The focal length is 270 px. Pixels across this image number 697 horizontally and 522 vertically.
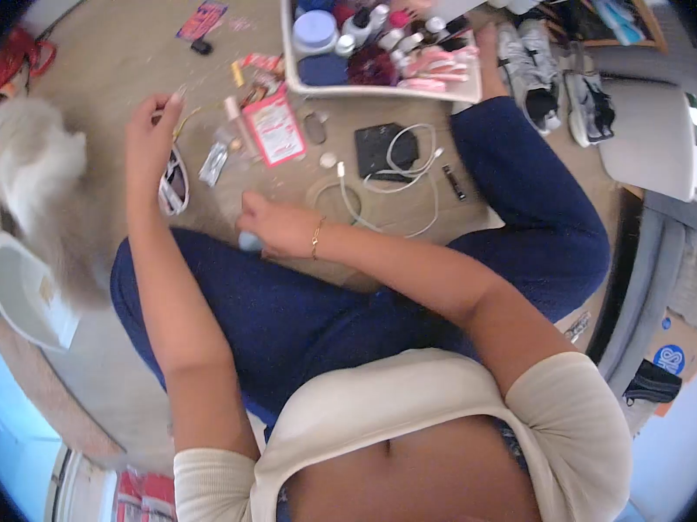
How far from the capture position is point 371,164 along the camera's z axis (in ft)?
1.348

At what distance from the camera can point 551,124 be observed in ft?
1.282

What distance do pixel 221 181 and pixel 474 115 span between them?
469mm

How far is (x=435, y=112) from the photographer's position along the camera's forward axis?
0.428 metres

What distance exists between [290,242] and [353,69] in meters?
0.240

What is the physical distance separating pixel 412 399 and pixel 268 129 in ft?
1.252

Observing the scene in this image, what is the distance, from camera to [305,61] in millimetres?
263

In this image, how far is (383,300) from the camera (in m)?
0.335

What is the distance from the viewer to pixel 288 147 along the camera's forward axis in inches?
14.58

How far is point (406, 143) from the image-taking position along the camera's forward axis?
412 millimetres

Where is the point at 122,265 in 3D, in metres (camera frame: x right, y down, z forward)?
(-0.288, 0.005, 0.250)

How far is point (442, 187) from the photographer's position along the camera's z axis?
466 mm

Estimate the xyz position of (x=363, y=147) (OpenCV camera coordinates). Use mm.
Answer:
(24, -182, 402)

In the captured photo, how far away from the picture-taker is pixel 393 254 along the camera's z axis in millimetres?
297

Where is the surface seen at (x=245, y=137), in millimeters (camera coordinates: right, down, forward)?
(-151, -182, 343)
